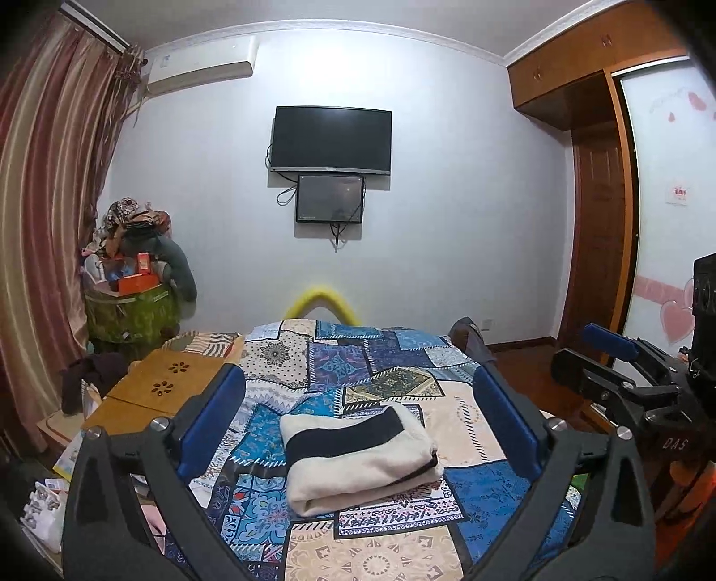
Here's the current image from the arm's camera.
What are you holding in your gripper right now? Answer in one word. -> Nothing
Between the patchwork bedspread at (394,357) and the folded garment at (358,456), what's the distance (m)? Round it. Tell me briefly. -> Close to 0.6 metres.
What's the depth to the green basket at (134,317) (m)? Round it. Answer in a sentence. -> The depth is 1.1 metres.
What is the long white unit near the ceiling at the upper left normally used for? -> Cooling the room
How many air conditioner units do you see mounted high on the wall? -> Just one
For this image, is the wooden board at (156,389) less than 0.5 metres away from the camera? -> no
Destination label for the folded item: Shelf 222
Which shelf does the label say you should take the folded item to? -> Shelf 222
